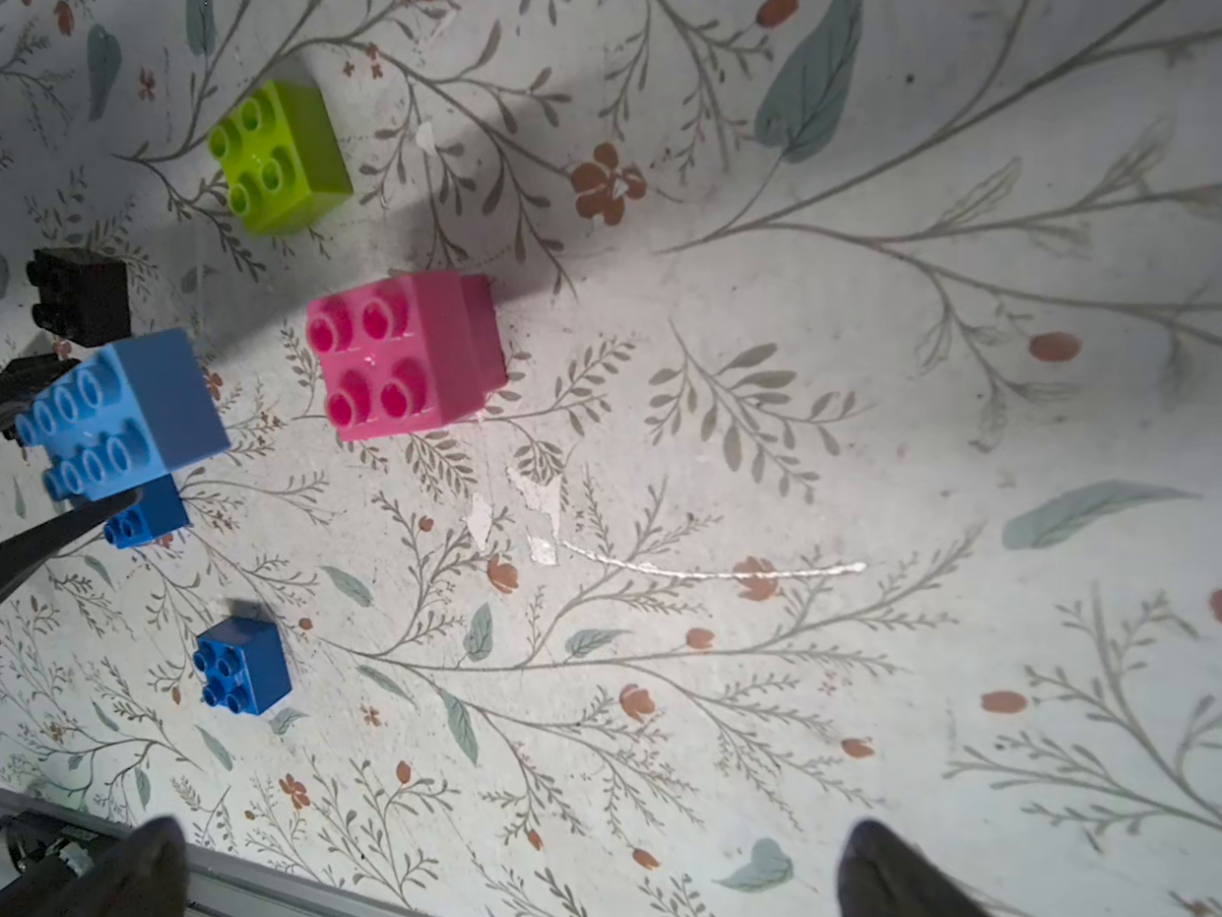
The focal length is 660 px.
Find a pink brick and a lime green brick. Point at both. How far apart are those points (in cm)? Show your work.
Pink brick: pixel (407, 344), depth ≈ 14.4 cm
Lime green brick: pixel (276, 147), depth ≈ 19.5 cm
Gap in the image plane ≈ 7.9 cm
Depth gap = 19.5 - 14.4 = 5.1 cm
Total distance = √(gap in the image plane² + depth gap²) = √(7.9² + 5.1²) = 9.4 cm
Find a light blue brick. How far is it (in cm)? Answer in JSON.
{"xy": [125, 422], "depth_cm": 16.4}
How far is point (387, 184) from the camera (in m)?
0.20
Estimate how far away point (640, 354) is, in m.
0.18
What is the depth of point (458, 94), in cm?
18.3
